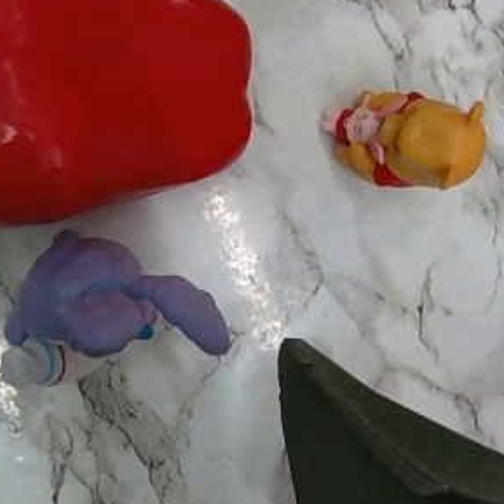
Tell me the width of the yellow-orange figurine at <398, 138> in the real world.
Around 2.6cm across.

I want to know how far the purple bunny is from the camera.
Roughly 15.6cm from the viewpoint.

